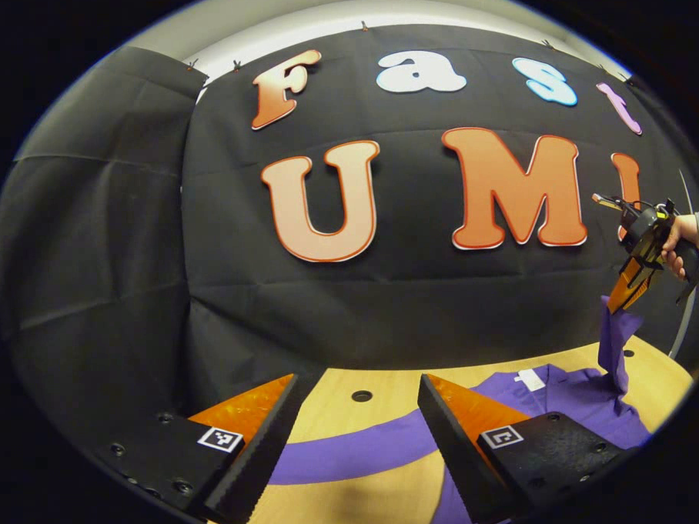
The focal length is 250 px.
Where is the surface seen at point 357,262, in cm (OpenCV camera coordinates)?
(2.1, 0.2, 63.0)

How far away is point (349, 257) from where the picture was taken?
0.62 metres

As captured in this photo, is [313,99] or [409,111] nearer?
[409,111]

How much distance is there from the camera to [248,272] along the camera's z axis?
702mm

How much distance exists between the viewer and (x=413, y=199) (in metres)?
0.55

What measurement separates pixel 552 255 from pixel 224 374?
1.07 meters

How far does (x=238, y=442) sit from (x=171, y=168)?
879mm

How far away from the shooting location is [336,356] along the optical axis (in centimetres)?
72.9

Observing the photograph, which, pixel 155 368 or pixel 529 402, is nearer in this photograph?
pixel 529 402

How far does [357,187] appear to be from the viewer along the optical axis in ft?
1.86

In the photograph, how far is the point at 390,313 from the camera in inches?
25.36

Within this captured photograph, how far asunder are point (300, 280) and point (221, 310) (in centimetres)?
31.8

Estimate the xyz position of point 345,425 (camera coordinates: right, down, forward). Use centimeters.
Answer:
(-1.1, 40.6, 43.0)

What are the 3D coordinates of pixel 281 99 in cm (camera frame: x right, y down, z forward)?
(-21.7, -58.9, 59.8)

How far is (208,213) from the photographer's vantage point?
67.3 centimetres

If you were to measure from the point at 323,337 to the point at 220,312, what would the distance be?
363mm

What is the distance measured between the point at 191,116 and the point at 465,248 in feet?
3.41

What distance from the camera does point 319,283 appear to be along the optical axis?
67.6 cm

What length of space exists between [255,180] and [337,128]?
29.4 centimetres

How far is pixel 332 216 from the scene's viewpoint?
0.62 m
